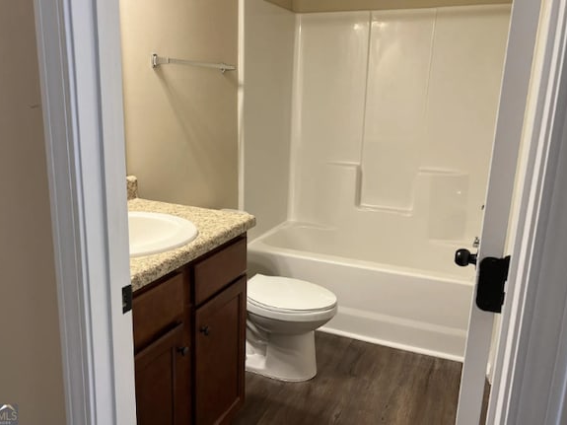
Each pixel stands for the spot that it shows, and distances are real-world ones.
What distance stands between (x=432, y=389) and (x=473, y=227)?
128cm

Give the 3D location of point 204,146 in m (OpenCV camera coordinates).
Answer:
(-0.41, -0.34, 2.41)

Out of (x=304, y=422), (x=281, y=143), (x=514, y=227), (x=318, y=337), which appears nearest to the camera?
(x=514, y=227)

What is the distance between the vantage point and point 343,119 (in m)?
3.36

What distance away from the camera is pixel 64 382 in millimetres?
885

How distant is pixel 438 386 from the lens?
7.51 feet

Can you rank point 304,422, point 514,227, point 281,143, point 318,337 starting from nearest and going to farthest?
point 514,227
point 304,422
point 318,337
point 281,143

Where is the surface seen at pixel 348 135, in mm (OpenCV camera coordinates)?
(462, -547, 3363)

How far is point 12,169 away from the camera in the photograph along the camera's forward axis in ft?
2.84

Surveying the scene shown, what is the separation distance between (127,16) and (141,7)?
0.25 ft

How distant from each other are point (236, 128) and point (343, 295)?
114 cm

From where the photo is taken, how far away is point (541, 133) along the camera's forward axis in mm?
601

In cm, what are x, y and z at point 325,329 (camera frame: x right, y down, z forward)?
(25, 70, 281)

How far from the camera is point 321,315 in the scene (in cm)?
216

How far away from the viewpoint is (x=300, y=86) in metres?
3.41

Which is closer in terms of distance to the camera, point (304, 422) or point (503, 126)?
point (503, 126)

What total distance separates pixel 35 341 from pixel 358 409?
154 cm

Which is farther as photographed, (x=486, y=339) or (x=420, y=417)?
(x=420, y=417)

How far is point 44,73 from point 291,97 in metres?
2.77

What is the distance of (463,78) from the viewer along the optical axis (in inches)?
118

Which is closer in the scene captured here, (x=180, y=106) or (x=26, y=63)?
(x=26, y=63)

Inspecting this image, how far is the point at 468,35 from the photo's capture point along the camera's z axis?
115 inches

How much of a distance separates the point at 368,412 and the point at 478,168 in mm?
1767
